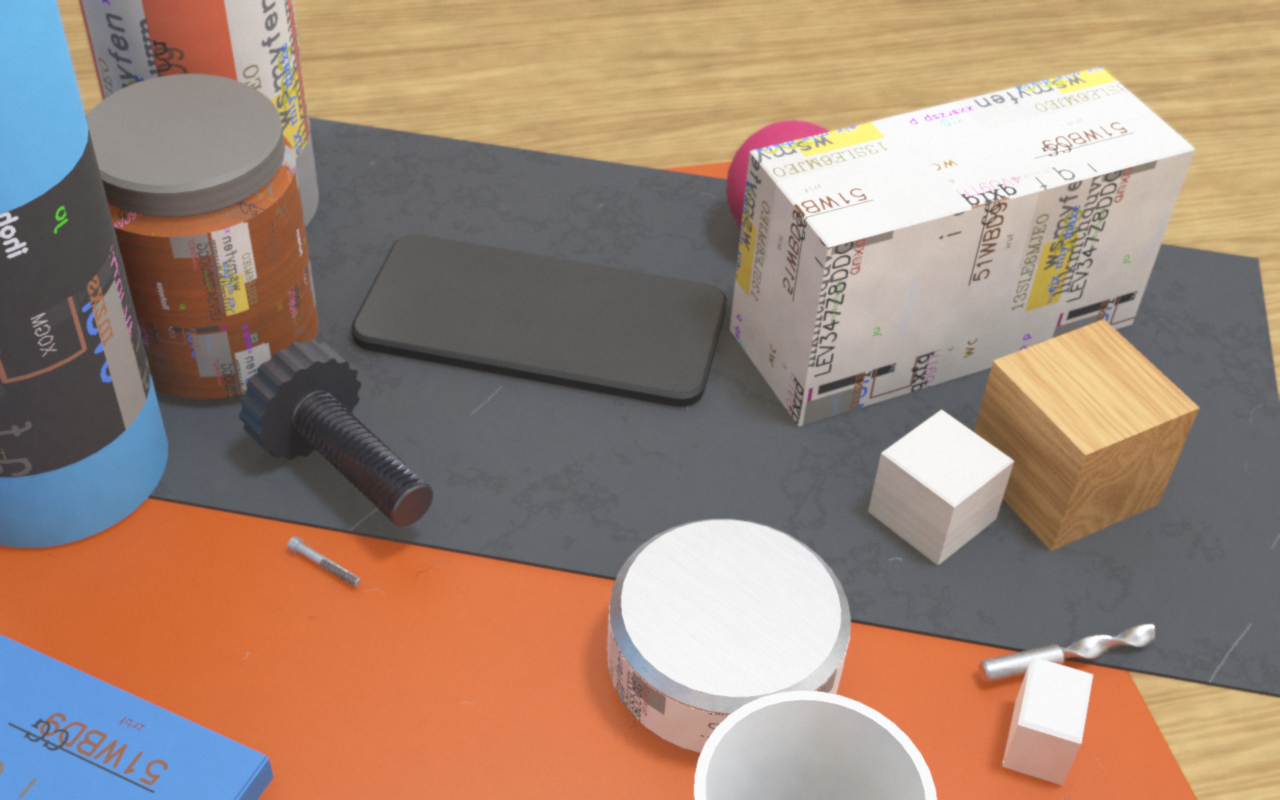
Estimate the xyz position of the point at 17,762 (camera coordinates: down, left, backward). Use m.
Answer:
(0.120, 0.206, -0.515)

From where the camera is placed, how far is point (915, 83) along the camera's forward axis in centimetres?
200.9

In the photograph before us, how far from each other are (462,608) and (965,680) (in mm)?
188

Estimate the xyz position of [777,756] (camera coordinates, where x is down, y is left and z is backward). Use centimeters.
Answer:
(10.7, -4.1, -46.8)

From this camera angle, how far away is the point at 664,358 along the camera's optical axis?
669mm

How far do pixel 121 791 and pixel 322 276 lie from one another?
10.79 inches

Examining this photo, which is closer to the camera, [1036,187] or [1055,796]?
[1055,796]

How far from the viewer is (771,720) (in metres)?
0.456

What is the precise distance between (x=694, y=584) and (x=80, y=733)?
21.5 centimetres

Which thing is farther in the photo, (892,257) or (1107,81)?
(1107,81)

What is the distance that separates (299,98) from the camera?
0.696 metres

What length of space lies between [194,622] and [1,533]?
0.084 m

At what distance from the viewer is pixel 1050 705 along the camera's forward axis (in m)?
0.529

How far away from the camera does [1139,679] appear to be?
1.362 meters

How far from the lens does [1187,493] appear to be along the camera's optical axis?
637mm

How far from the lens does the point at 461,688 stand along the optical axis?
558mm

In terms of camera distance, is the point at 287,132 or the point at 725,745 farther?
the point at 287,132

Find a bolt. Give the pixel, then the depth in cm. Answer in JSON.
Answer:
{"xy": [322, 561], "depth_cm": 59.1}
